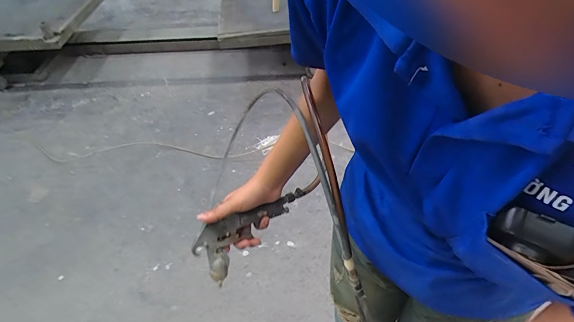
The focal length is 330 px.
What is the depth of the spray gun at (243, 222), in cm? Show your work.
Endpoints: (298, 187), (213, 280)
Physical size ~ 21.3 cm
Size in pixels = sqrt((298 - 213)**2 + (280 - 187)**2) = 126 px
Distance = focal length * physical size / size in pixels = 330 * 21.3 / 126 = 55.8 cm
